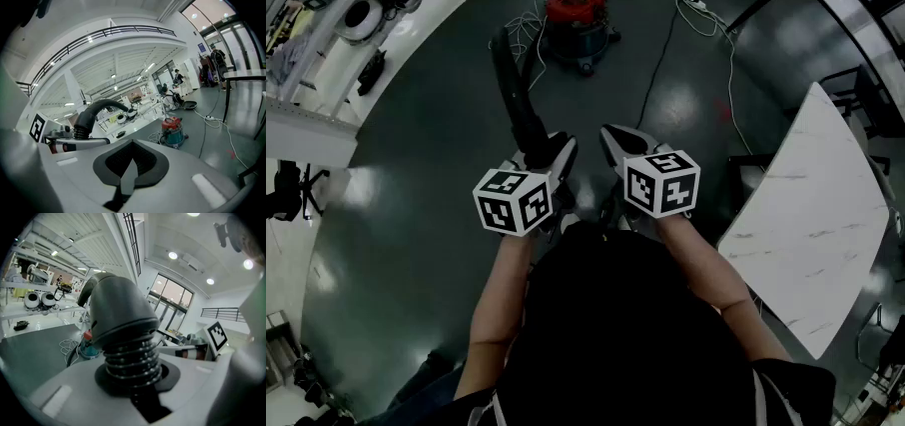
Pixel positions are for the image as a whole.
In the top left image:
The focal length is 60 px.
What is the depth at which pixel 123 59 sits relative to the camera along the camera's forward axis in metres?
2.406

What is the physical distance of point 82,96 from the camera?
1335 millimetres

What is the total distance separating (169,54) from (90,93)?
5.320 meters

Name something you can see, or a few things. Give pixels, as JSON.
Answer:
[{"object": "hose", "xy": [97, 109]}]

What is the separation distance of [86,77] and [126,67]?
2.124 meters

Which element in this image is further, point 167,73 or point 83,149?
point 167,73

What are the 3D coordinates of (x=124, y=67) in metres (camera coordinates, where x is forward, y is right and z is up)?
(3.124, -0.488, 2.254)

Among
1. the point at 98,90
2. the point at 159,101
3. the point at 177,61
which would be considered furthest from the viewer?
the point at 177,61

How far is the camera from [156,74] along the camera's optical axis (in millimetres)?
5641

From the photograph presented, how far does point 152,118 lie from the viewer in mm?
2268

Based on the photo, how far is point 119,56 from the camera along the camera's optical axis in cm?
202.9

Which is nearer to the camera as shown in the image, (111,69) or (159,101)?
(159,101)

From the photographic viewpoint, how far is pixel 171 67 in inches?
157.67

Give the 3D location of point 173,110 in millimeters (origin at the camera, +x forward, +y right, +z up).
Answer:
(1830, 1298, -72)

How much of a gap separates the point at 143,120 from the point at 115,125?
1.098 meters

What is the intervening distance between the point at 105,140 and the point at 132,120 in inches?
63.03

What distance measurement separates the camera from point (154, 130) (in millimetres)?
1428

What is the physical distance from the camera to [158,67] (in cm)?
492.1
